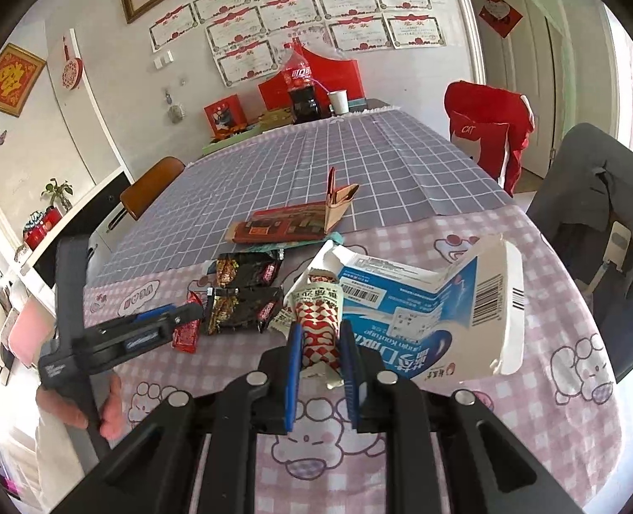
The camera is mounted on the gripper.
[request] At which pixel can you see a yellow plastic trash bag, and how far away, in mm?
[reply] I don't see a yellow plastic trash bag.
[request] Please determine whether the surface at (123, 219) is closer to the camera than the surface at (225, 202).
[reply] No
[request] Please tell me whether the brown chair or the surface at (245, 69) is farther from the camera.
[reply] The surface at (245, 69)
